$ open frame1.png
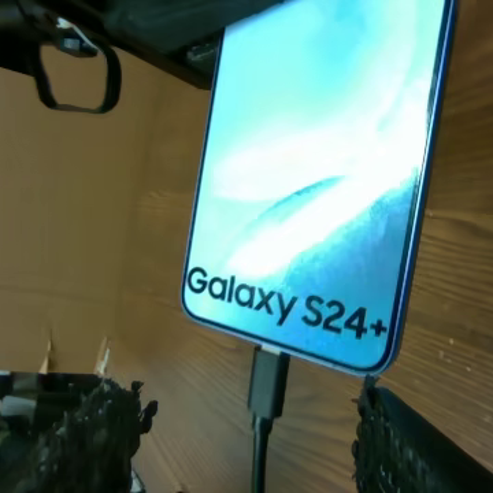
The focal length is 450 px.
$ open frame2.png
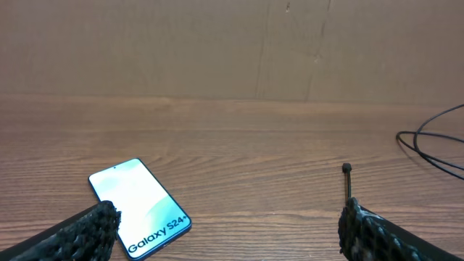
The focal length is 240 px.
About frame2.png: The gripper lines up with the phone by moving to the left.
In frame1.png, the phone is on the right.
